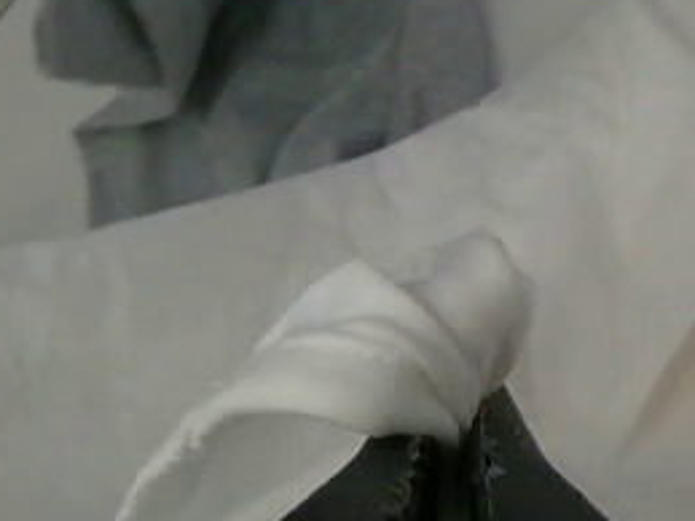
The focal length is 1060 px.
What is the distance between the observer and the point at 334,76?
0.459 meters

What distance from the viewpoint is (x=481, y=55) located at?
17.72 inches

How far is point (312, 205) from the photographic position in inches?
15.97

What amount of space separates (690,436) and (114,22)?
0.815 feet

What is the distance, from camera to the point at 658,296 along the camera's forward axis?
34.0cm

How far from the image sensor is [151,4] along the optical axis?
15.33 inches

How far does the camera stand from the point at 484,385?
12.9cm

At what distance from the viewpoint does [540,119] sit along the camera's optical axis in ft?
1.241

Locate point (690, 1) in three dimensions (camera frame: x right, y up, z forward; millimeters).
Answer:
(128, 96, 377)

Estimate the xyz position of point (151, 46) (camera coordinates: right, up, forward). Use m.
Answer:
(-0.073, 0.081, 0.410)

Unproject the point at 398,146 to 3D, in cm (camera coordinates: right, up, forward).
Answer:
(2.1, 4.5, 41.3)

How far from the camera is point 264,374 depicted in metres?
0.125

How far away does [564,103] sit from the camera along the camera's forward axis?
0.373m
